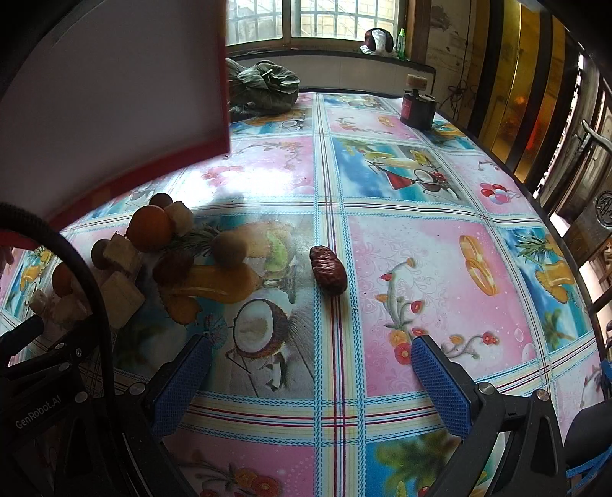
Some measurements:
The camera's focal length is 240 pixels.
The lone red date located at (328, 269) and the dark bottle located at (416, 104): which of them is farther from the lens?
dark bottle
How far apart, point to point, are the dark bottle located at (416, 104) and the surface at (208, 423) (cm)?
44.0
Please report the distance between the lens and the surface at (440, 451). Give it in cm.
7.5
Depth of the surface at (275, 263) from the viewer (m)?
0.143
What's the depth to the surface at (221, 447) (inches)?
3.2
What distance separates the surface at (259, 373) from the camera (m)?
0.105
